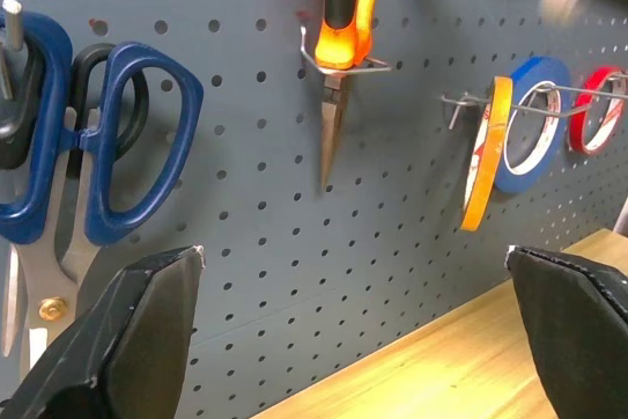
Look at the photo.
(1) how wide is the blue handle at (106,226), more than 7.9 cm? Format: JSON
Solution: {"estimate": false}
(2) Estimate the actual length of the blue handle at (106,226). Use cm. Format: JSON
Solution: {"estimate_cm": 7.6}
